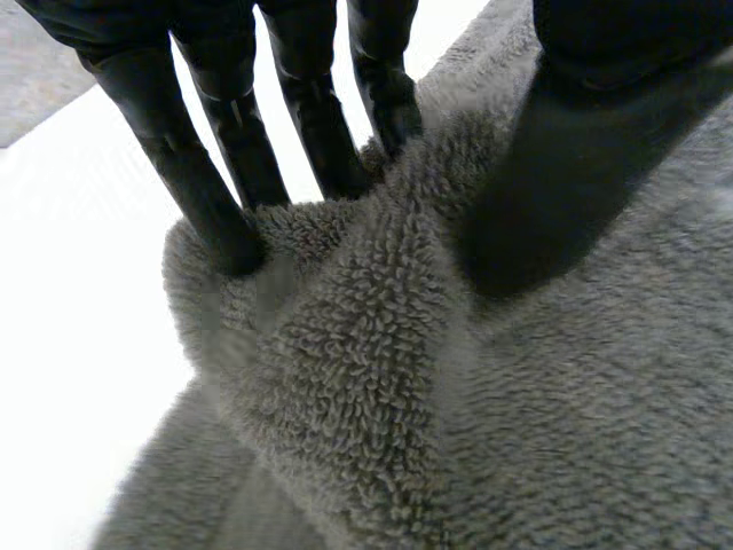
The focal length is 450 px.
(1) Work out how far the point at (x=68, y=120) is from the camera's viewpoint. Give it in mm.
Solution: 466 mm.
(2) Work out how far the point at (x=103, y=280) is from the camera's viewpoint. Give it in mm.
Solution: 292 mm.
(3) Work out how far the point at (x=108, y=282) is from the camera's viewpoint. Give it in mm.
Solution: 291 mm.
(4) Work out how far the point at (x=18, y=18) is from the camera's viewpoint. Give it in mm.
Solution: 444 mm.
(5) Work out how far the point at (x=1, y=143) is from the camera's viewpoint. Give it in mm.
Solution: 465 mm.
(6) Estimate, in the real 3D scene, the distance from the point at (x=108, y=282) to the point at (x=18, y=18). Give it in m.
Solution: 0.350 m.
